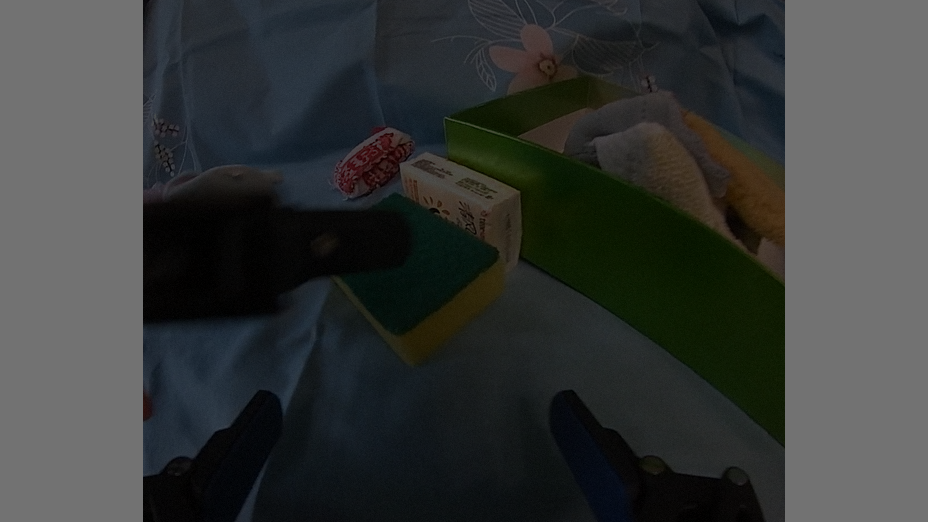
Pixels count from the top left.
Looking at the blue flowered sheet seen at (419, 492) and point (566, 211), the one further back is point (566, 211).
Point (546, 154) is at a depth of 147 mm.
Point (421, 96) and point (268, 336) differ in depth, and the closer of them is point (268, 336).
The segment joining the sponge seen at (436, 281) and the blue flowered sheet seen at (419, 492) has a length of 89 mm.
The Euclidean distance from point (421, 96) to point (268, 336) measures 238 mm.
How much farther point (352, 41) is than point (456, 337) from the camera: 93 mm.
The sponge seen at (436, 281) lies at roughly 149 mm from the camera.
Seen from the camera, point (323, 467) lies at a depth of 110 mm.
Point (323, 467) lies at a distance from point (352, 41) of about 325 mm.
